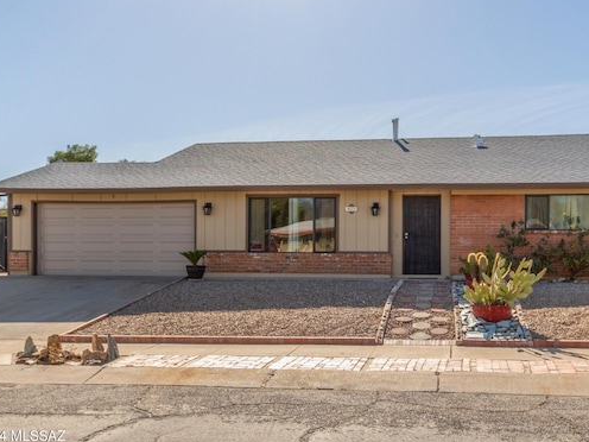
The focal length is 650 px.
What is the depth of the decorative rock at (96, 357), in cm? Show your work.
Opposite edges: (81, 357), (108, 357)
Actual size ≈ 35.9 cm
Size in pixels = 108 − 81 = 27 px
Depth = focal length × actual size / size in pixels = 650 × 35.9 / 27 = 864.3 cm
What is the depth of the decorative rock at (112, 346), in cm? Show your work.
Opposite edges: (110, 333), (113, 360)
Actual size ≈ 37.6 cm
Size in pixels = √((113 − 110)² + (360 − 333)²) = 27 px
Depth = focal length × actual size / size in pixels = 650 × 37.6 / 27 = 905.2 cm
